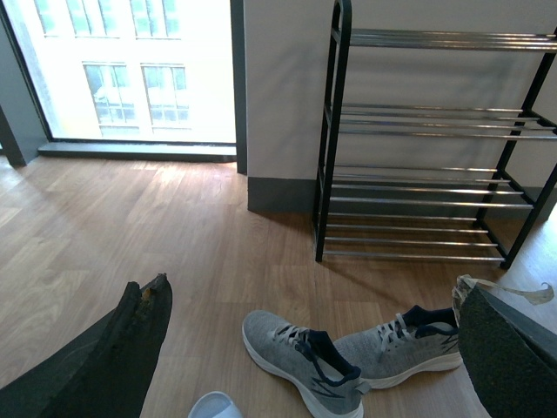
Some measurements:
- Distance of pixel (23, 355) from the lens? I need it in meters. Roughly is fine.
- 0.63 m.
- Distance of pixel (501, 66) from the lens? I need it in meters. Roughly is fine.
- 0.74 m.
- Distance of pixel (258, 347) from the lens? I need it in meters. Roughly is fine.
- 0.58 m.
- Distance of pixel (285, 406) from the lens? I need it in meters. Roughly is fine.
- 0.57 m.
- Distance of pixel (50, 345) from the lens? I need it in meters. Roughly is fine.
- 0.64 m.
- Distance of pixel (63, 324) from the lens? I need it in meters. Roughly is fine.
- 0.68 m.
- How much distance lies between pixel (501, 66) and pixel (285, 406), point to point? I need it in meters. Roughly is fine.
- 0.81 m.
